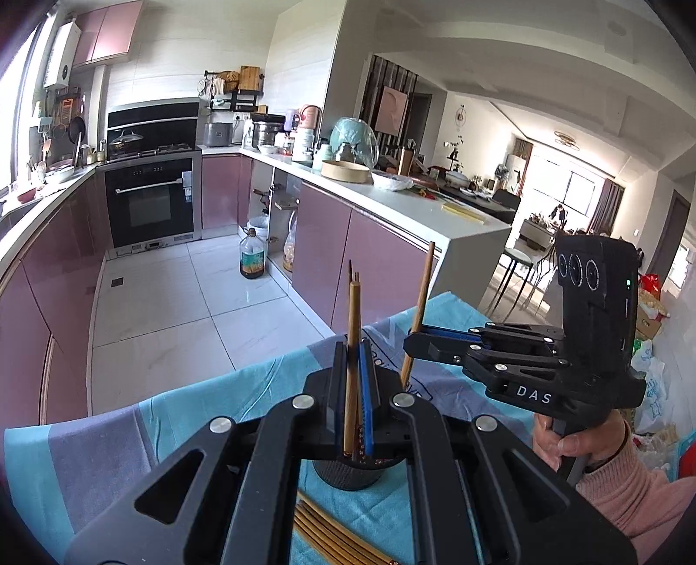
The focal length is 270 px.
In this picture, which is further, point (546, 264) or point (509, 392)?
point (546, 264)

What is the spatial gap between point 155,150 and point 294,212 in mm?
1315

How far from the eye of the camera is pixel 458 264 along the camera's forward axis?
31.13 inches

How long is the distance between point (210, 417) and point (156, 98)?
8.587 feet

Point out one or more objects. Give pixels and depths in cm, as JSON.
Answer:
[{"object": "brown chopstick", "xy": [351, 348], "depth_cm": 12.2}, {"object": "black round holder", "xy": [353, 474], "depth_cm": 18.0}, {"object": "oil bottle", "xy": [252, 259], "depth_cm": 165.3}, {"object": "tiled kitchen floor", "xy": [174, 304], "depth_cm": 133.8}]

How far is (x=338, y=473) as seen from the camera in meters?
0.188

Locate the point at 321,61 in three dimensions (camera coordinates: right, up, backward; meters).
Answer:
(-0.186, 1.424, -1.316)

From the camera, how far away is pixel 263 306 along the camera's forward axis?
4.946 feet

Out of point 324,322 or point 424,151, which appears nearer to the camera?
point 324,322

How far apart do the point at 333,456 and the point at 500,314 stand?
2.472 meters

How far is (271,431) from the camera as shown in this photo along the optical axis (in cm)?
6.4

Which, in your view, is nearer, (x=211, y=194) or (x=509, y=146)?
(x=211, y=194)

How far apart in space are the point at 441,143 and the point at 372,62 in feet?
6.029

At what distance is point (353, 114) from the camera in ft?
5.169

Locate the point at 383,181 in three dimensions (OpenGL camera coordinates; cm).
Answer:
(13.7, 39.2, -102.5)

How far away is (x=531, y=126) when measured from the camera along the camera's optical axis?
3689 mm

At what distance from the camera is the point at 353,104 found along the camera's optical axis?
1.522 meters

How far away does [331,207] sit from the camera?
1.072 metres
